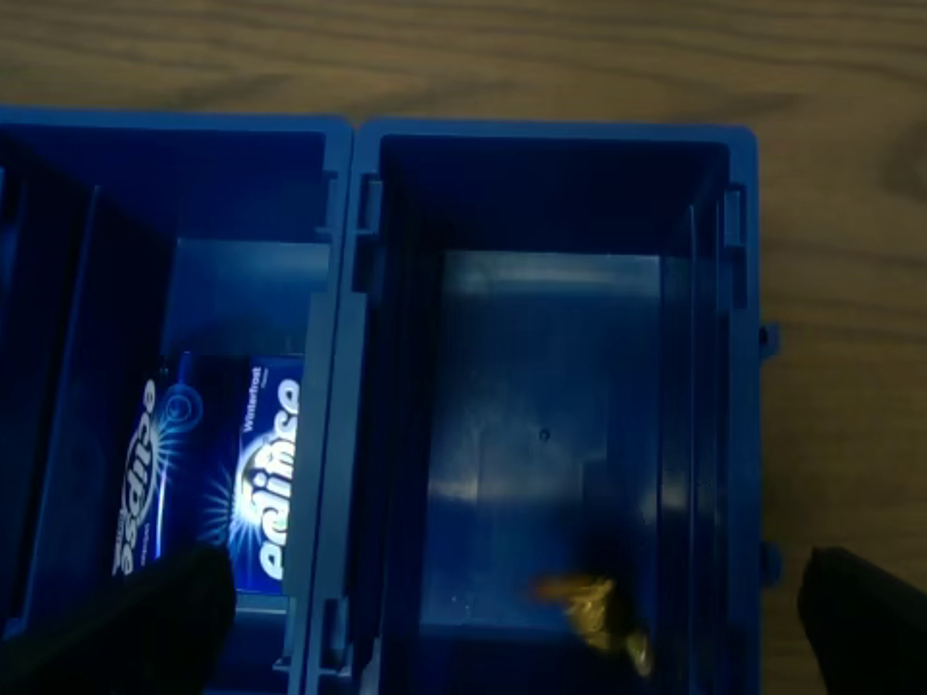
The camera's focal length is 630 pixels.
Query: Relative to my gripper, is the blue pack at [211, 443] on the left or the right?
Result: left
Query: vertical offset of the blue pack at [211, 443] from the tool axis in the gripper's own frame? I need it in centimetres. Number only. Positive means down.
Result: 4.4
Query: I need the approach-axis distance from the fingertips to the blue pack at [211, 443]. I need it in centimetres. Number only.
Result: 8.5
